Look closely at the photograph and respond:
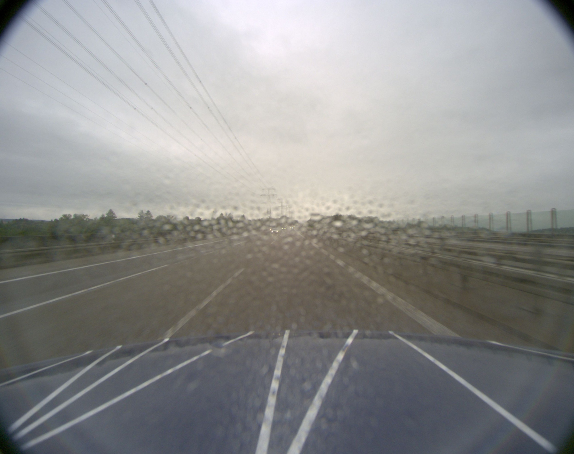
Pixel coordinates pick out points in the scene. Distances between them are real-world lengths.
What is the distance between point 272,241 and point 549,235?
91.3 ft

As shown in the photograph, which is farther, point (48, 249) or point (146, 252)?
point (146, 252)

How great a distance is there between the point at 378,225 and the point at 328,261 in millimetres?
55316

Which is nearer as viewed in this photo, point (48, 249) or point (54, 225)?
point (48, 249)

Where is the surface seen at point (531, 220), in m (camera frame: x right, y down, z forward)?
(25.70, -0.95, 21.26)

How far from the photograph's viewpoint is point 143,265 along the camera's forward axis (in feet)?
31.7

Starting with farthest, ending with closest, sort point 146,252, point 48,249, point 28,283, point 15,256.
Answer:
point 146,252 > point 48,249 > point 15,256 > point 28,283

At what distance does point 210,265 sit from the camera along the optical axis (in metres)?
9.21

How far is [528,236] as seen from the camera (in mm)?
21403

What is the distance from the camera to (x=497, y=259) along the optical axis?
586cm

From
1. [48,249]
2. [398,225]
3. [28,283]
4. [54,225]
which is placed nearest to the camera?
[28,283]

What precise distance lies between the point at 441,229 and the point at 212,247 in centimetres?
3606

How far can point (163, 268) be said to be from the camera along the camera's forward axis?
8.94m

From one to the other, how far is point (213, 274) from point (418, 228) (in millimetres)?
43281

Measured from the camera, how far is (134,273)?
806 centimetres

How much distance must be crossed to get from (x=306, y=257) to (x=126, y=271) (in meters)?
8.23

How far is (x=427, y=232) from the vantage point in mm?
37299

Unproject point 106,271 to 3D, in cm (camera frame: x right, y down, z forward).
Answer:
(-779, 180, 863)

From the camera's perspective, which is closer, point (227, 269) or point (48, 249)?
point (227, 269)

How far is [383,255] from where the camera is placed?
7.56m

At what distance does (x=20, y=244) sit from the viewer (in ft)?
37.4

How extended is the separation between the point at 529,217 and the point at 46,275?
38.2 m

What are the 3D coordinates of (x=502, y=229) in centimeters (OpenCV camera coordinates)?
(2568, 3, 2416)
